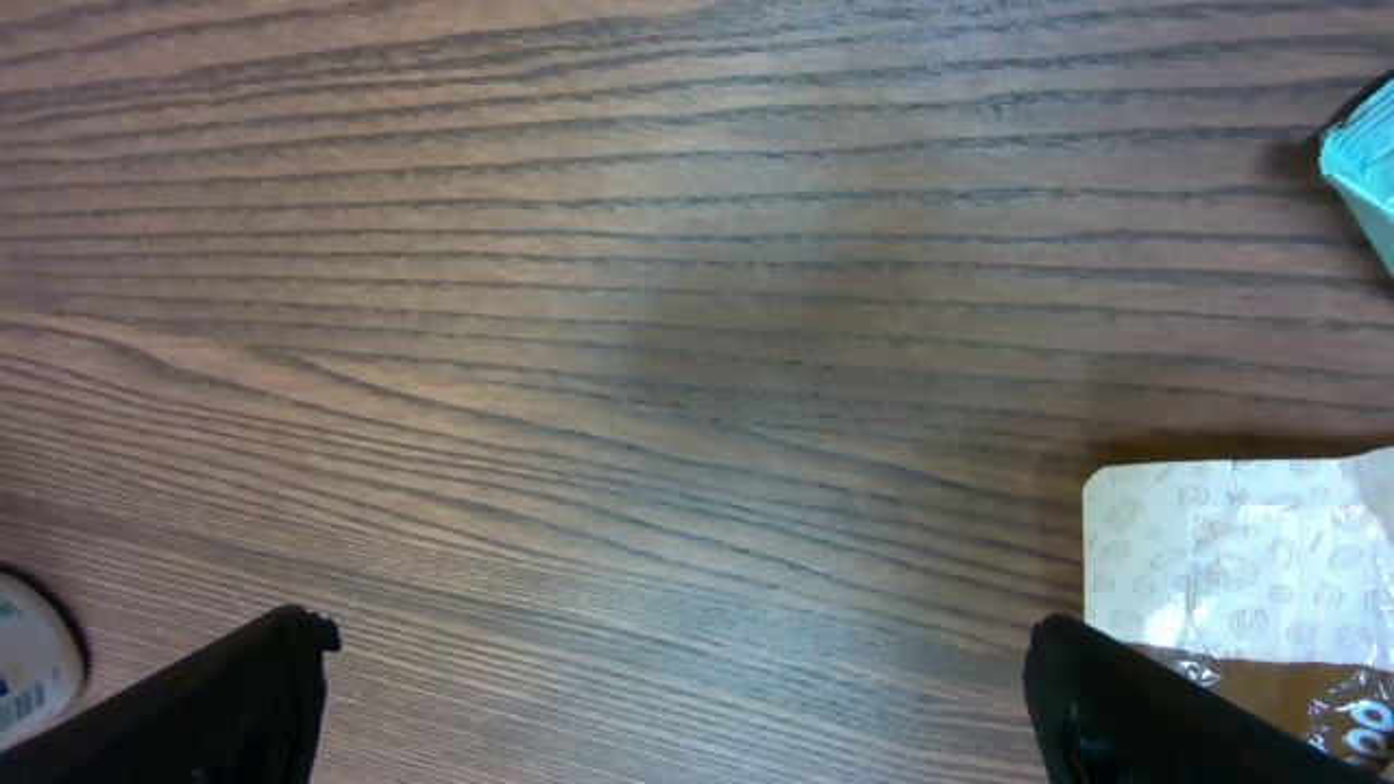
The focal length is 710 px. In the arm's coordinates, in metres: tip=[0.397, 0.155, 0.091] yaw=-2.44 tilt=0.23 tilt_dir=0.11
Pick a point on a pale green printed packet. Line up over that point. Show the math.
Pale green printed packet: at (1358, 140)
Going straight down, the gripper lands at: (764, 414)
Gap right in the picture ≈ 0.111 m
Gap up in the picture ≈ 0.067 m
Picture right, in the arm's axes = (cos(yaw), sin(yaw)) = (cos(-2.44), sin(-2.44)) = (-0.764, -0.645)
Picture up, in the arm's axes = (-sin(yaw), cos(yaw)) = (0.645, -0.764)
Move = gap right × picture right + gap up × picture up = 0.111 × (-0.764, -0.645) + 0.067 × (0.645, -0.764) = (-0.042, -0.123) m
Target = tip + move = (0.397, 0.155) + (-0.042, -0.123) = (0.355, 0.032) m
Distance to move = √((-0.042)² + (-0.123)²) = 0.130 m
Lined up already (within 0.02 m)? 0.130 ≥ 0.02, so no
